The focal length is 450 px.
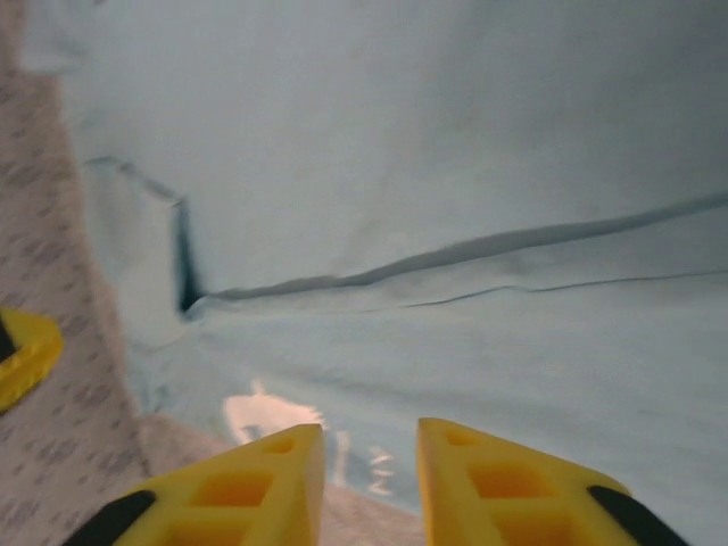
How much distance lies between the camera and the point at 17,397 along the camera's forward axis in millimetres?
333

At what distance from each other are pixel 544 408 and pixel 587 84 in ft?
0.35

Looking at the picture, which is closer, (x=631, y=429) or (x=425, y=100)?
(x=631, y=429)

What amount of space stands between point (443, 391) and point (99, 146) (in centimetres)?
41.5

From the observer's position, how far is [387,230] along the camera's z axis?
189 mm

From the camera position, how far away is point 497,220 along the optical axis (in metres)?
0.15

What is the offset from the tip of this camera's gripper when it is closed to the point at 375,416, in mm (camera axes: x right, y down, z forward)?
(4, 39, 137)

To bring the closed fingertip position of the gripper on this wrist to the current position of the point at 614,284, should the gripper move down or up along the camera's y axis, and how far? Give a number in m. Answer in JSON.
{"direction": "up", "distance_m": 0.032}

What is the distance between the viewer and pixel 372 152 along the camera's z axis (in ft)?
0.60

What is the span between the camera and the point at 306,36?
0.629 ft

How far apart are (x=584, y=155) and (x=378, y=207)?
3.35 inches

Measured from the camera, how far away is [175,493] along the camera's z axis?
64mm

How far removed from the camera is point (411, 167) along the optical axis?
171mm

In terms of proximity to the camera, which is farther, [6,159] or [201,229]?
[6,159]

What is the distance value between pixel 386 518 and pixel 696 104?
0.787 feet

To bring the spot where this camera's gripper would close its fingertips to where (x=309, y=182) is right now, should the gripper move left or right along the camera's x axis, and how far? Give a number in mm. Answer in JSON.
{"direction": "left", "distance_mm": 28}

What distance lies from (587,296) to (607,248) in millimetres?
17

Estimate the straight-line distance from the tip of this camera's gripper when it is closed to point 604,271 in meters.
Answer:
0.09

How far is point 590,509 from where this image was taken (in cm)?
5.8

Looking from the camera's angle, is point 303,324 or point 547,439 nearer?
point 547,439

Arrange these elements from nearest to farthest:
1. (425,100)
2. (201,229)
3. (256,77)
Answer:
(425,100)
(256,77)
(201,229)

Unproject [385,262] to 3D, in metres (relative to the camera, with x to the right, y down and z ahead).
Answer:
(0.009, -0.005, 0.195)

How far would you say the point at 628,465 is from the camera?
0.465 feet

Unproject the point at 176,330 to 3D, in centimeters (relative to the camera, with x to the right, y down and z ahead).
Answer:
(-17.5, 5.3, 41.0)

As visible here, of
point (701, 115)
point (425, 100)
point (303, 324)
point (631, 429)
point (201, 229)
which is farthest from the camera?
point (201, 229)

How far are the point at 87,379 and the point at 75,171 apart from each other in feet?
1.10

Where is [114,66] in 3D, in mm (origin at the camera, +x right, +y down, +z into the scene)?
(-200, -165, 349)
